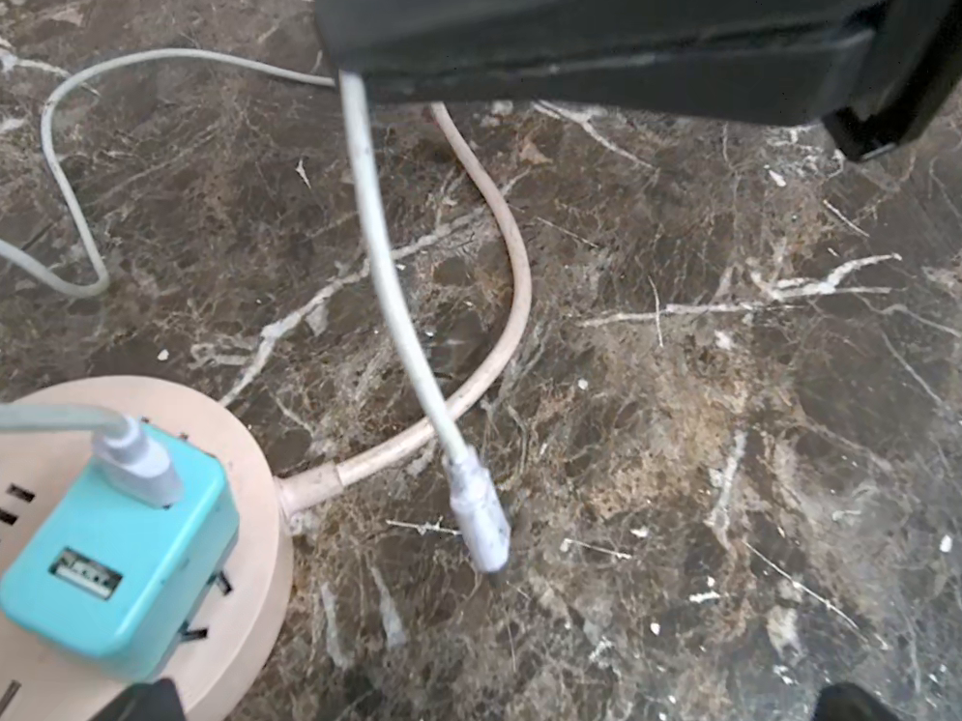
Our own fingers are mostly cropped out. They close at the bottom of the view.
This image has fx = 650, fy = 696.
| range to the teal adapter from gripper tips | 8 cm |
